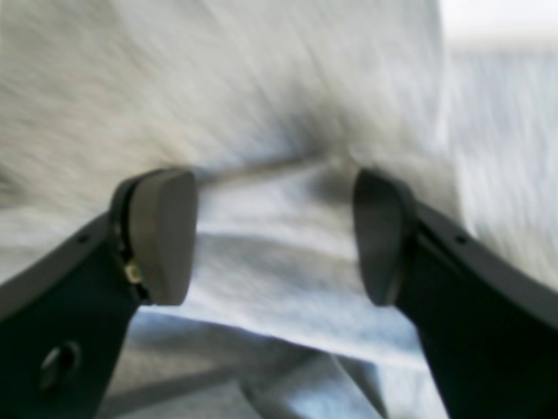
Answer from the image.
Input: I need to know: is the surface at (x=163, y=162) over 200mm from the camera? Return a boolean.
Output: false
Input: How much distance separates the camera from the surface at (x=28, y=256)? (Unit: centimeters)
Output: approximately 11.7cm
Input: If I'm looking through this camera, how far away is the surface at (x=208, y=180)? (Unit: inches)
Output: approximately 4.5in
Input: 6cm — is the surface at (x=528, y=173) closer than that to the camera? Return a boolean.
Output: false
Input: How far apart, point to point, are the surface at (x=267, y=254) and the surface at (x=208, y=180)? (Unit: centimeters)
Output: approximately 3.4cm
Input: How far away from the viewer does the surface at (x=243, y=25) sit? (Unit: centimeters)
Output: approximately 12.8cm
